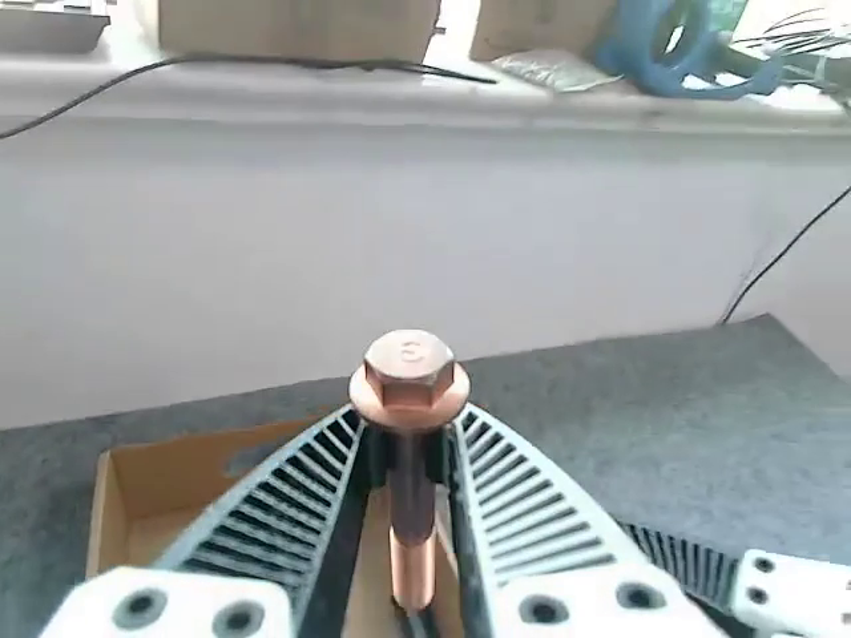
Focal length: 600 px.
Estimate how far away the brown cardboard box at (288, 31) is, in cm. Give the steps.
Actual size ≈ 16.1 cm
Edges: (145, 31), (432, 31)
Apparent size = 432 - 145 = 287 px
Distance from the camera = focal length × actual size / apparent size = 600 × 16.1 / 287 = 33.7 cm
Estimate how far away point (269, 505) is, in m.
0.092
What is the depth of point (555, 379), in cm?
57.9
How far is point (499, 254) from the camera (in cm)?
51.4
